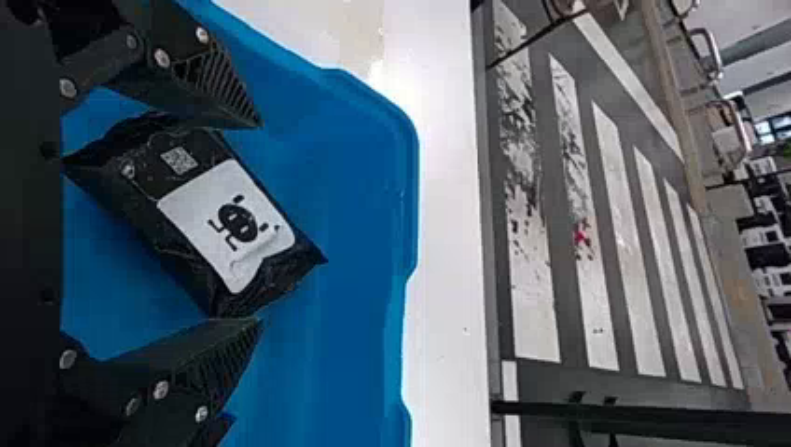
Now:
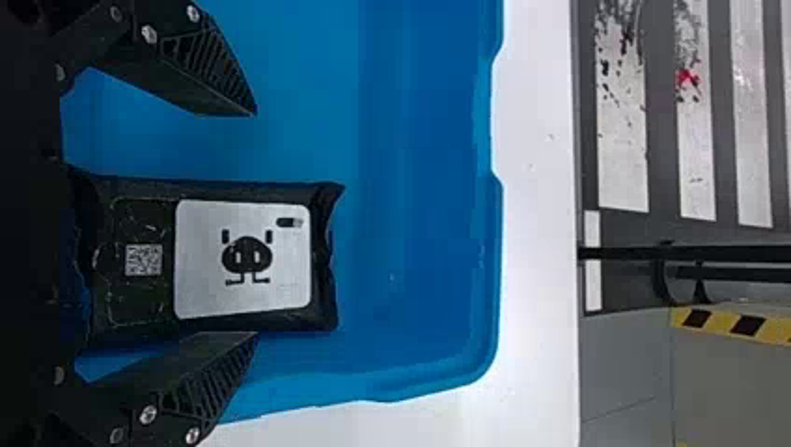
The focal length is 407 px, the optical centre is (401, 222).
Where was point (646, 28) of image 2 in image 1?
[545, 196]
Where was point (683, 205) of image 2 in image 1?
[590, 356]
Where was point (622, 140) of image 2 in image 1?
[532, 292]
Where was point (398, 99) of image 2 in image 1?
[313, 300]
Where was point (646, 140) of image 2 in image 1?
[553, 292]
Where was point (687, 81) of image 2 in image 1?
[582, 241]
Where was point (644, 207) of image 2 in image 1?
[556, 358]
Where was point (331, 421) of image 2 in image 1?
out of view
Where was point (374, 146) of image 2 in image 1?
[281, 352]
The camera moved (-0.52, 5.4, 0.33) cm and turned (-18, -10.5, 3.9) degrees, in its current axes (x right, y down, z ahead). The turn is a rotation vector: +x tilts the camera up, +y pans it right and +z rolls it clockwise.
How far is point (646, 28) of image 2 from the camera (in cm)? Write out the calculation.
Same point in image 1: (545, 196)
Lens distortion: small
Without the rotation = (545, 196) rotated by (18, 10.5, -3.9) degrees = (645, 36)
Parallax in y = 36 - 28 = 8 px, too small to triangulate
Depth ~ 201.5 cm
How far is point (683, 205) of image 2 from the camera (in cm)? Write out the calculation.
Same point in image 1: (590, 356)
Lens distortion: small
Without the rotation = (590, 356) rotated by (18, 10.5, -3.9) degrees = (683, 214)
Parallax in y = 214 - 205 = 9 px, too small to triangulate
Depth ~ 211.0 cm
